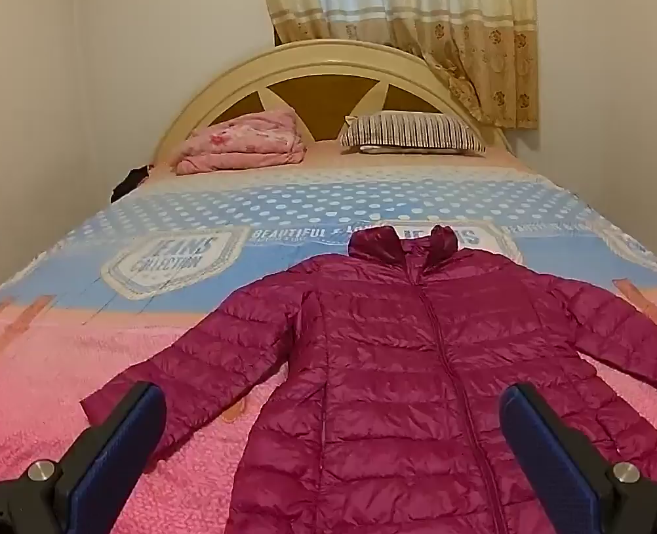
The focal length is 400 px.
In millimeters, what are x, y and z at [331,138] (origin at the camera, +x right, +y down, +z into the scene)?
(15, -652, 1993)

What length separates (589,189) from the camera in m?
2.034

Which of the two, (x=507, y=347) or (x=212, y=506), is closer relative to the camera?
(x=212, y=506)

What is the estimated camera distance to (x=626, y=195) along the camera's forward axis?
1.686 m

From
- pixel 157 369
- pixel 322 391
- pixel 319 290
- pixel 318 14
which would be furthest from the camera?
pixel 318 14

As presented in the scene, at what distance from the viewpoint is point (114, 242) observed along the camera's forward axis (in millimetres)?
949

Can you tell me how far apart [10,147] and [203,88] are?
105.8cm

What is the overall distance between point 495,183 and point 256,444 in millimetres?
1203

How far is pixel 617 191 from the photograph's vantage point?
1764 millimetres

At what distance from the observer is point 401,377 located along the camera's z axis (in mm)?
436

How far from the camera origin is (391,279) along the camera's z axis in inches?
25.96

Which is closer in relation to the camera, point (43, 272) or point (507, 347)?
point (507, 347)

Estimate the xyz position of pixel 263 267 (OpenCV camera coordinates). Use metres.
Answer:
(-0.125, 0.001, 0.770)

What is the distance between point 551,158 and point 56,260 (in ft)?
7.689

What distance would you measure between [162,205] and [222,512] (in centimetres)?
108.0

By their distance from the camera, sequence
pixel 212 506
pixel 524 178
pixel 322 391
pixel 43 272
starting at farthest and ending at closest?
pixel 524 178, pixel 43 272, pixel 322 391, pixel 212 506

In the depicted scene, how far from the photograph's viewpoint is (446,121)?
166.3cm

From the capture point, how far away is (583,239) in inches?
33.20

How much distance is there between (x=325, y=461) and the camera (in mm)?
348

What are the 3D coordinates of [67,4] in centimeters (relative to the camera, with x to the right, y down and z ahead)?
(-154.0, -154.5, 163.8)

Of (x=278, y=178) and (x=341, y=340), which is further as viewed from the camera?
(x=278, y=178)

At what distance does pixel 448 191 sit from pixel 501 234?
0.349 metres

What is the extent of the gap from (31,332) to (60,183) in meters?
1.737
